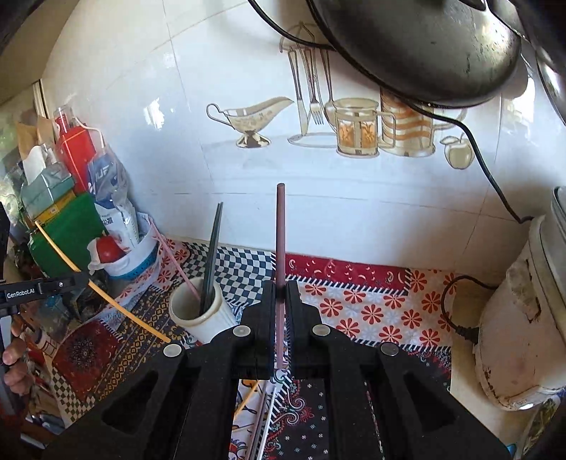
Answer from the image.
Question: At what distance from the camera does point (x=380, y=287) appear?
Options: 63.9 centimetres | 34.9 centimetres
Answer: 34.9 centimetres

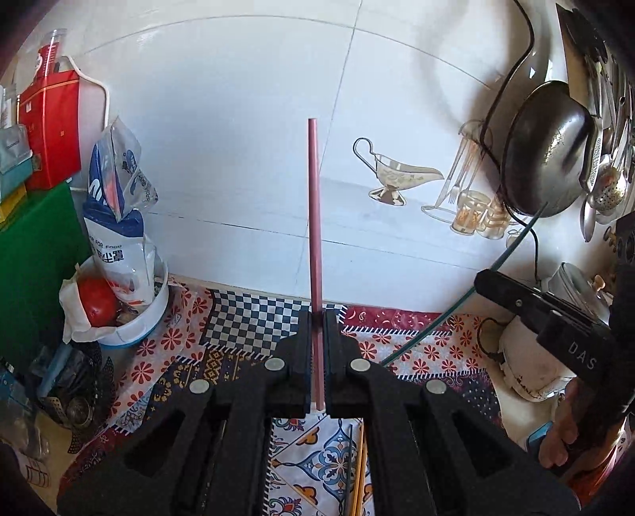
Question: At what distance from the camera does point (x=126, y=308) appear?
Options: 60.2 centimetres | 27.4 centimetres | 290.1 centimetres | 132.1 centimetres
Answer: 27.4 centimetres

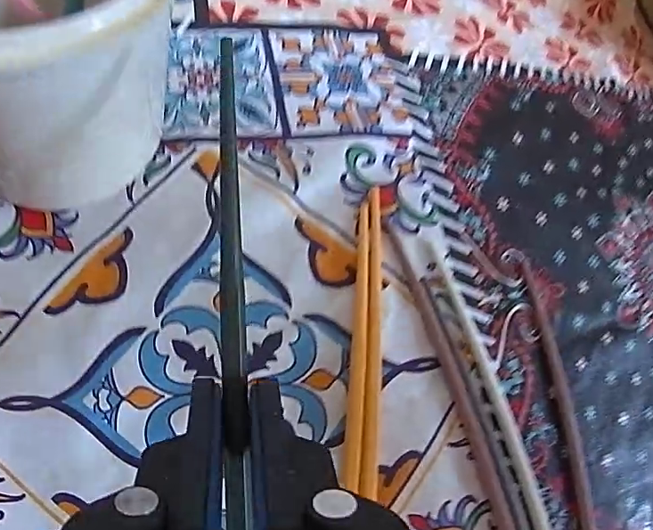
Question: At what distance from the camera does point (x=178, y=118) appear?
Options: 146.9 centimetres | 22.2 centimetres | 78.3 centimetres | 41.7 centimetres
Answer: 22.2 centimetres

